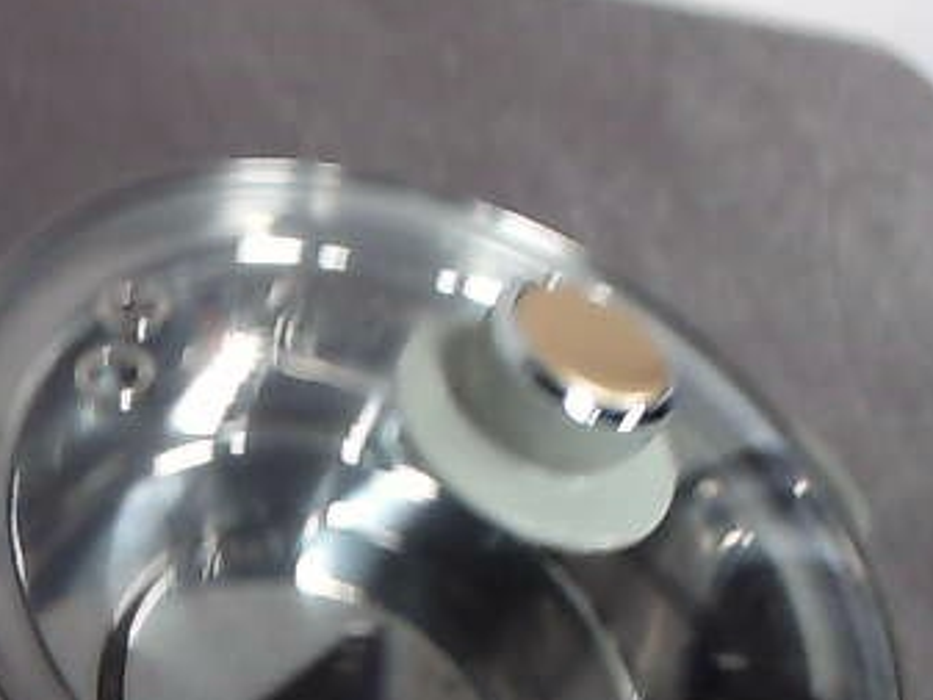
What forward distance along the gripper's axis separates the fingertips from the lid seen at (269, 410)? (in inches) About 8.9 in along the axis.
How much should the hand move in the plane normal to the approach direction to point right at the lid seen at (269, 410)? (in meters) Move 0.078 m to the left and 0.055 m down.
